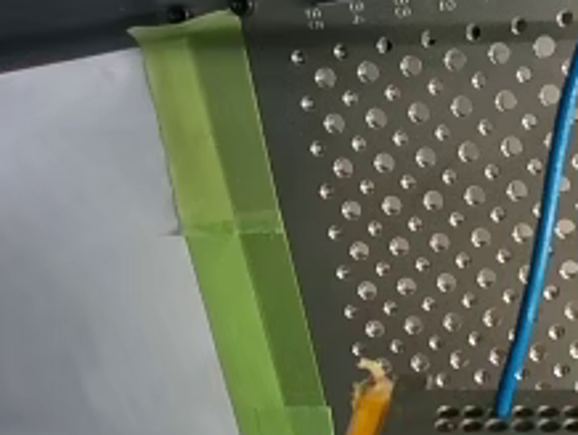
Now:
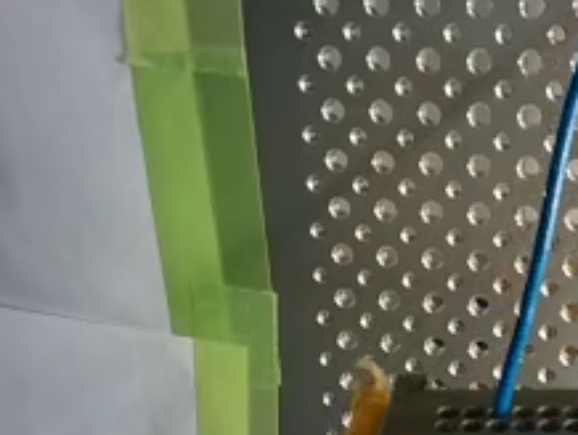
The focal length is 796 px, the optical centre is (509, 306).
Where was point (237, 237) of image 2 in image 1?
[291, 364]
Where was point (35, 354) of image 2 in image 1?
out of view
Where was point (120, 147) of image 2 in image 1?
[184, 304]
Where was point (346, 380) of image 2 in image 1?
out of view
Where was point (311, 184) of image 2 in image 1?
[349, 312]
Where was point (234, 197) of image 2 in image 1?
[285, 332]
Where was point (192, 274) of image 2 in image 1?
[256, 401]
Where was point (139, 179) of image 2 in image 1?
[203, 328]
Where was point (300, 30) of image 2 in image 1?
[325, 190]
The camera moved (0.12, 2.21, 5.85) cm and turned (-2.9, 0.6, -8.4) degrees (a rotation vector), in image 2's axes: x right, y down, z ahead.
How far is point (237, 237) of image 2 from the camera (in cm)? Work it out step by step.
Same point in image 1: (291, 364)
Lens distortion: small
Corrected for the turn = (291, 364) rotated by (2.9, -0.6, 8.4) degrees = (279, 291)
Disparity in y = 291 - 237 = 54 px
Pixels from centre = 291 - 306 = -15 px
Depth = (focal length * move down - pixels from centre * move ahead) / disparity = (796 * 2.21 - (-15) * 5.85) / 54 = (1759.16 - (-87.75)) / 54 = 1846.91 / 54 = 34.2 cm
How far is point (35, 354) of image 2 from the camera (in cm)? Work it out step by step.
Same point in image 1: out of view, so can't triangulate
Depth by eye: about 38.7 cm
